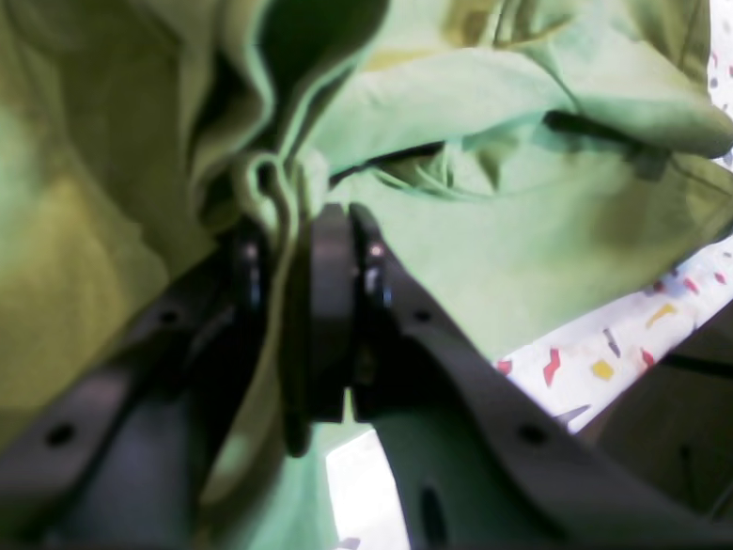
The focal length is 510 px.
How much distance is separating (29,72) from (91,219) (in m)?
0.039

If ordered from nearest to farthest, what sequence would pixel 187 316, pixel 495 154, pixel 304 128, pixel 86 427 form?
pixel 86 427 → pixel 187 316 → pixel 304 128 → pixel 495 154

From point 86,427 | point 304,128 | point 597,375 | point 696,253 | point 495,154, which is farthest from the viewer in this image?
point 696,253

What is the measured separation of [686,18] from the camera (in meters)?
0.287

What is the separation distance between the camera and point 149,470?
0.237 feet

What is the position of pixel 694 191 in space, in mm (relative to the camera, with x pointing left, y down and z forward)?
(-176, -46, 300)

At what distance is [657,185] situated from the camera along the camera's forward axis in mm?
288

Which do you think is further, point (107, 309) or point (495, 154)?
point (495, 154)

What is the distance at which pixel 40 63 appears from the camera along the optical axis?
0.118 meters

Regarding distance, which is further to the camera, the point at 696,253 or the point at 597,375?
the point at 696,253

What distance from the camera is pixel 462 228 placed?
0.714 feet

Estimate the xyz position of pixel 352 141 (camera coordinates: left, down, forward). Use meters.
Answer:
(0.005, -0.040, 0.155)

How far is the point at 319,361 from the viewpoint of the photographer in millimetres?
96

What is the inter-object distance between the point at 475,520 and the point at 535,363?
0.193 meters

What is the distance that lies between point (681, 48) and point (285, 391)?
29.7 cm

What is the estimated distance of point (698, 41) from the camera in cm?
29.5

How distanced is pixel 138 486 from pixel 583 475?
5.8cm

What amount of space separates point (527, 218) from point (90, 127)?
18.5 cm

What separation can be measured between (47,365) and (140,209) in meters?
0.047

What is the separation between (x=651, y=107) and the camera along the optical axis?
0.767 feet

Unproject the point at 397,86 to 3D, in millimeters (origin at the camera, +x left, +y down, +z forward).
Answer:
(-9, -57, 156)

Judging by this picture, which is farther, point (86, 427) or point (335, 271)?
point (335, 271)

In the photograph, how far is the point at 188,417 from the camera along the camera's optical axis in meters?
0.085
